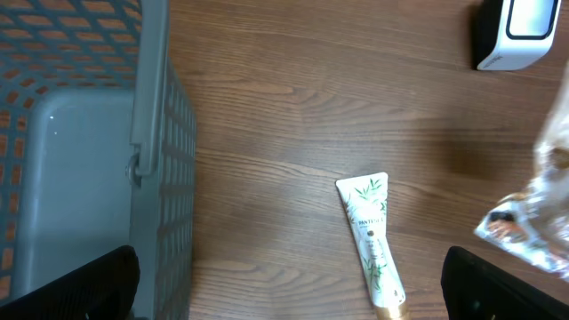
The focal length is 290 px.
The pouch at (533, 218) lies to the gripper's right.
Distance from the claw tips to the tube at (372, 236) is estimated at 355 millimetres.
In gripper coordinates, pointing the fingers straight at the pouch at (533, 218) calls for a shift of 266 millimetres right and 118 millimetres down.
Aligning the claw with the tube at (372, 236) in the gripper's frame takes 126 millimetres right and 211 millimetres down.
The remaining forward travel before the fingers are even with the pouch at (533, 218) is 177 millimetres.
